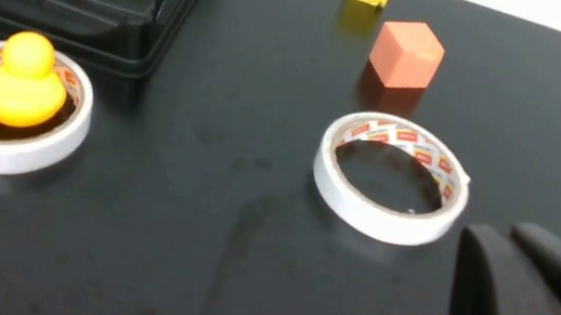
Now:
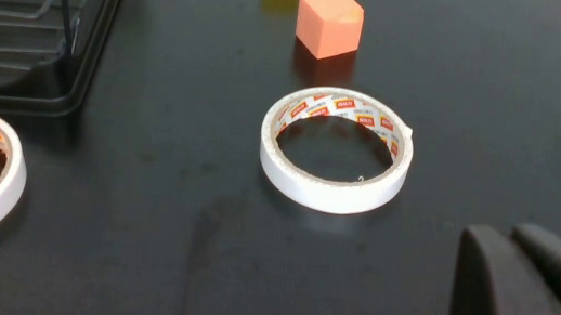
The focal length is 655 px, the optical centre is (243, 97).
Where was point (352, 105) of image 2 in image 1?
[414, 139]
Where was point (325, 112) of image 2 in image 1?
[384, 139]
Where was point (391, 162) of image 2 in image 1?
[441, 205]
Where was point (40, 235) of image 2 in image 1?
[91, 185]
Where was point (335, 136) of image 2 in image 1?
[388, 165]
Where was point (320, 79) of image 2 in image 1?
[383, 107]
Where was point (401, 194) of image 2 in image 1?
[445, 237]
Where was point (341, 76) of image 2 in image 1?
[404, 109]
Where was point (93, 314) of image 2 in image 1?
[128, 273]
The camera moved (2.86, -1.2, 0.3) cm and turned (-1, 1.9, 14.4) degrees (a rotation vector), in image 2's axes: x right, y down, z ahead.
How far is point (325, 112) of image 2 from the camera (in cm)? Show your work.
Match in image 1: (384, 139)
Lens distortion: small
Without the rotation = (384, 139) rotated by (1, -1.9, -14.4) degrees = (366, 94)
Shift in x = 366 - 325 = 41 px
Pixels from centre = 366 - 243 = 123 px
Depth = (focal length * move right - pixels from centre * move ahead) / shift = (655 * 2.86 - 123 * 0.3) / 41 = (1873.3 - 36.9) / 41 = 1836.4 / 41 = 44.8 cm
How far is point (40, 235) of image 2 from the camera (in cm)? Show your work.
Match in image 1: (91, 185)
Lens distortion: small
Without the rotation = (91, 185) rotated by (1, -1.9, -14.4) degrees = (94, 212)
Shift in x = 94 - 40 = 54 px
Pixels from centre = 94 - 243 = -149 px
Depth = (focal length * move right - pixels from centre * move ahead) / shift = (655 * 2.86 - (-149) * 0.3) / 54 = (1873.3 - (-44.7)) / 54 = 1918 / 54 = 35.5 cm
